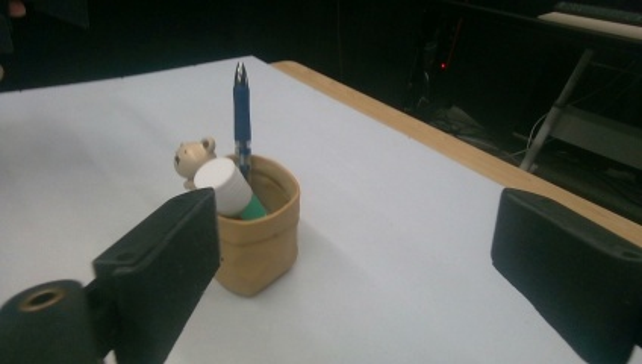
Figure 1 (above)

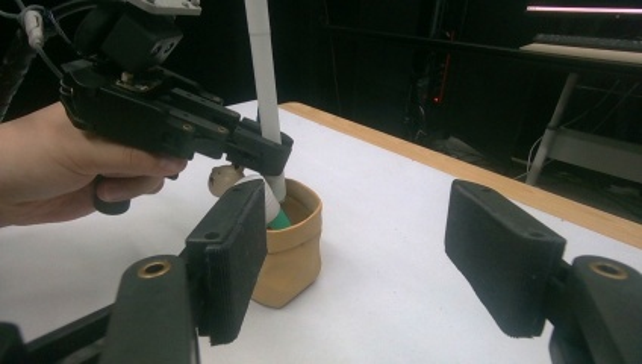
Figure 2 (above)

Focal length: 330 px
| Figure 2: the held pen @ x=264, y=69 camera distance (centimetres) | 20 |
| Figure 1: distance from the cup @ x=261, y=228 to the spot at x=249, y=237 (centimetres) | 1 |
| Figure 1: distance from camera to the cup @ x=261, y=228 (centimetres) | 20 |
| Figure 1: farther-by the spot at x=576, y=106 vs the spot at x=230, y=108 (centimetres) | 111 |
